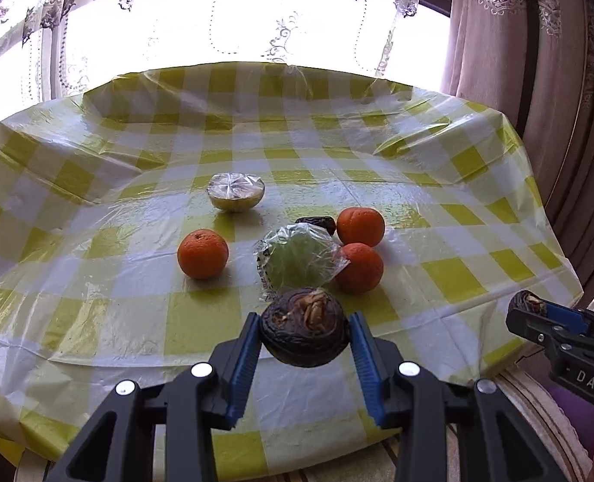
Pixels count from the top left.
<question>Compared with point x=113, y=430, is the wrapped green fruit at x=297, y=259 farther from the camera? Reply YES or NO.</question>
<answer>YES</answer>
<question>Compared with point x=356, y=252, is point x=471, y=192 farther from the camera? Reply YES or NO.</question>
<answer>YES</answer>
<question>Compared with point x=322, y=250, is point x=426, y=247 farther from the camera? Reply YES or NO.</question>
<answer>YES</answer>
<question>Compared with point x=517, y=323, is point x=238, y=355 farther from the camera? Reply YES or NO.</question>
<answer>NO</answer>
